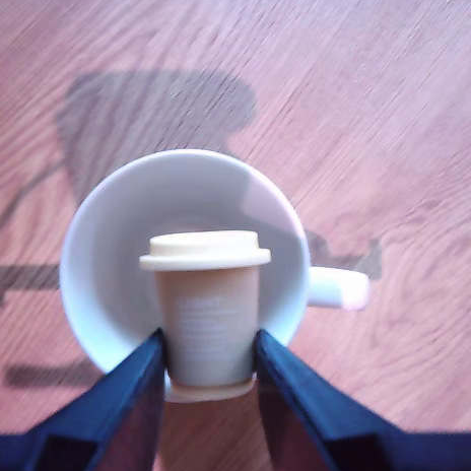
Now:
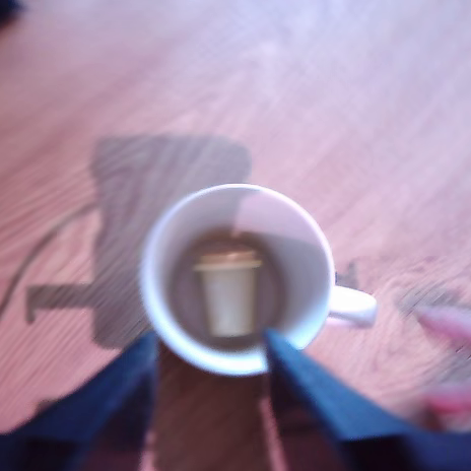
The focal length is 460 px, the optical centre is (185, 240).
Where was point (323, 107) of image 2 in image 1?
[285, 31]
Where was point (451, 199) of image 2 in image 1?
[450, 128]
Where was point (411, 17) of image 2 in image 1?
out of view
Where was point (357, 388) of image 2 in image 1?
[355, 368]
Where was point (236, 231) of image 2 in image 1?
[188, 205]
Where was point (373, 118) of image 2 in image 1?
[348, 37]
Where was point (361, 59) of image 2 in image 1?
out of view
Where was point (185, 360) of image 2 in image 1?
hidden
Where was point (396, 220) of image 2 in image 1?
[386, 163]
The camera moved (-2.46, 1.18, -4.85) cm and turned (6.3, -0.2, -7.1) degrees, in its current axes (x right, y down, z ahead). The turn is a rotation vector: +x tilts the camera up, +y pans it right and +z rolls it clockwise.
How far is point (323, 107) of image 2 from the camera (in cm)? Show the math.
Match in image 1: (285, 31)
Lens distortion: small
Corrected for the turn = (285, 31) rotated by (-6.3, 0.2, 7.1) degrees = (304, 102)
Parallax in x = 304 - 323 = -19 px
Pixels from centre = 304 - 185 = 119 px
Depth = (focal length × move right - pixels from centre × move ahead) / parallax = (460 × (-2.46) - 119 × (-4.85)) / (-19) = (-1131.6 - (-577.15)) / (-19) = -554.45 / (-19) = 29.2 cm
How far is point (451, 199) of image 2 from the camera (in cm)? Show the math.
Match in image 1: (450, 128)
Lens distortion: small
Corrected for the turn = (450, 128) rotated by (-6.3, 0.2, 7.1) degrees = (456, 213)
Parallax in y = 213 - 199 = 14 px
Pixels from centre = 213 - 240 = -27 px
Depth = (focal length × move down - pixels from centre × move ahead) / parallax = (460 × 1.18 - (-27) × (-4.85)) / 14 = (542.8 - 130.95) / 14 = 411.85 / 14 = 29.4 cm
